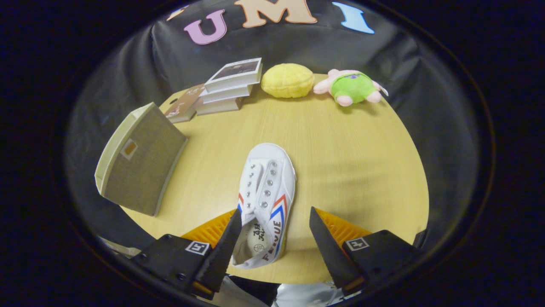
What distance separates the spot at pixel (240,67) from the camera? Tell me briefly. Roughly 15.2 inches from the viewpoint.
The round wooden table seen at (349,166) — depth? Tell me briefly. Roughly 10.3 inches from the viewpoint.
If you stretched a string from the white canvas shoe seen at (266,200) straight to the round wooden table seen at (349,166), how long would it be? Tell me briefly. About 7.4 inches apart.
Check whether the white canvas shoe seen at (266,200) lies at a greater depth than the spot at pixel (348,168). No.
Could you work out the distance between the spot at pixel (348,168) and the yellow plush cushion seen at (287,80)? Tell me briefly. Estimated: 12.2 inches.
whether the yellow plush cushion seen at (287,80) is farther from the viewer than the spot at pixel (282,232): Yes.
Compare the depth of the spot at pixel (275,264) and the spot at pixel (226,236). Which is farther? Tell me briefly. Probably the spot at pixel (275,264).
